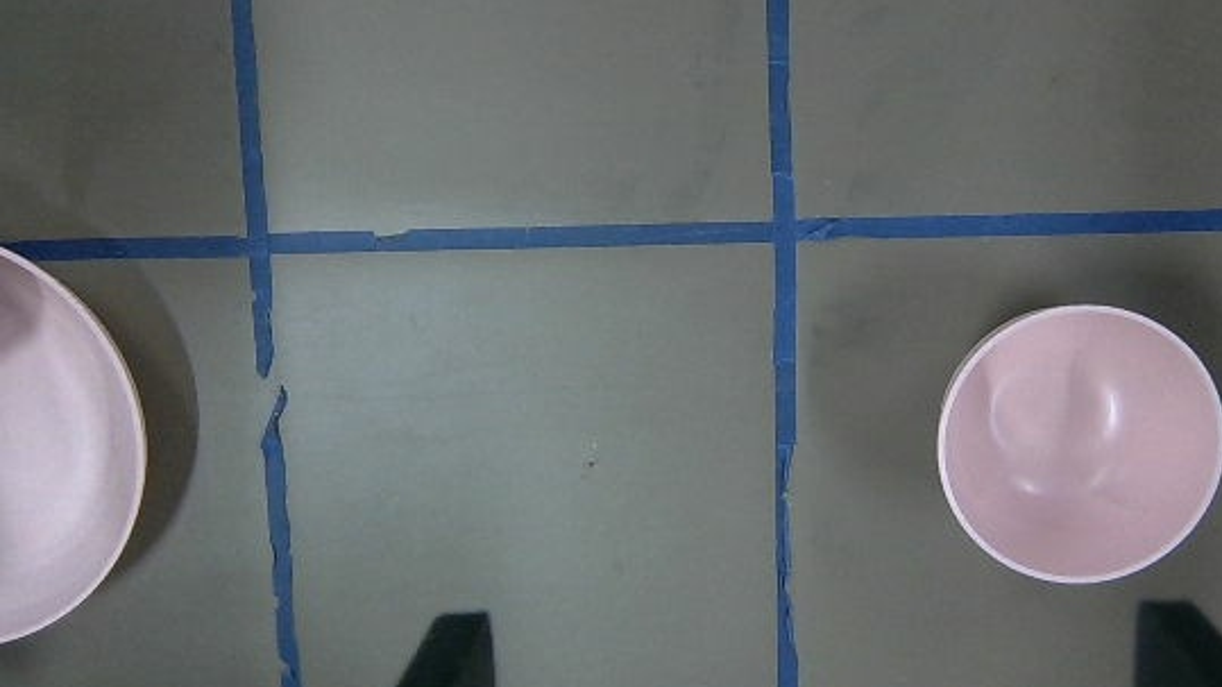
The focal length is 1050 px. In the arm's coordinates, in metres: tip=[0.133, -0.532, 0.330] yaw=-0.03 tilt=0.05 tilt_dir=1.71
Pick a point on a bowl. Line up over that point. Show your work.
Bowl: pixel (1080, 431)
Spot straight below the gripper: (769, 338)
Error right in the picture ≈ 0.143 m
Error up in the picture ≈ -0.047 m
Picture right, in the arm's axes = (cos(yaw), sin(yaw)) = (cos(-0.03), sin(-0.03)) = (1.000, -0.030)
Picture up, in the arm's axes = (-sin(yaw), cos(yaw)) = (0.030, 1.000)
Move = error right × picture right + error up × picture up = 0.143 × (1.000, -0.030) + (-0.047) × (0.030, 1.000) = (0.142, -0.051) m
New position = tip + move = (0.133, -0.532) + (0.142, -0.051) = (0.275, -0.583) m
Distance to move = √(0.142² + (-0.051)²) = 0.151 m
Lined up to begin with (within 0.02 m)? 0.151 ≥ 0.02, so no
